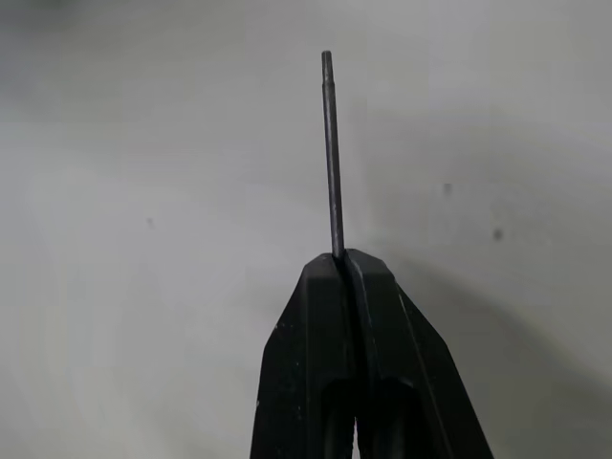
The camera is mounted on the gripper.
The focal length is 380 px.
Would you say the spot at (x=305, y=271) lies more than 10 centimeters from where the camera is? no
What depth would a depth sensor at the camera report for the spot at (x=363, y=311)? roughly 6.9 centimeters
how about the spot at (x=310, y=345), is it farther than 3.2 centimeters from the camera yes
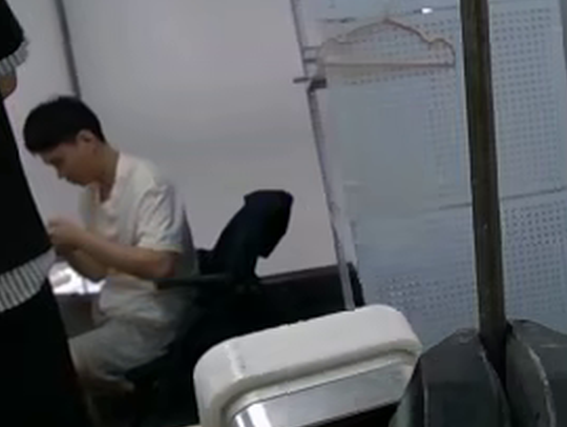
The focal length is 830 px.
Would you say the spot at (x=225, y=373) lies more than 40 centimeters from where the camera is? no
What depth would a depth sensor at the camera report for the spot at (x=374, y=369)? roughly 16.6 centimeters
how about the spot at (x=486, y=343), is it farther than 23 centimeters from the camera no
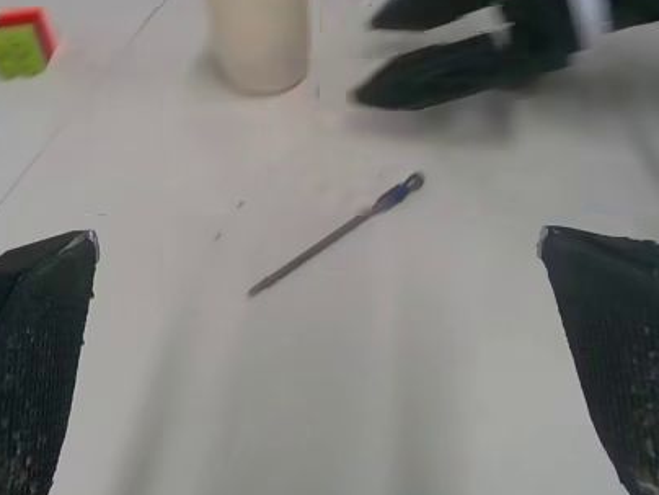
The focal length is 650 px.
Would you say the spot at (x=106, y=482) lies more than 40 centimeters from where the camera is? no
What depth would a depth sensor at the camera report for the spot at (x=341, y=128)? roughly 34.8 centimeters
how about the spot at (x=539, y=182), is it farther than 20 centimeters from the camera yes
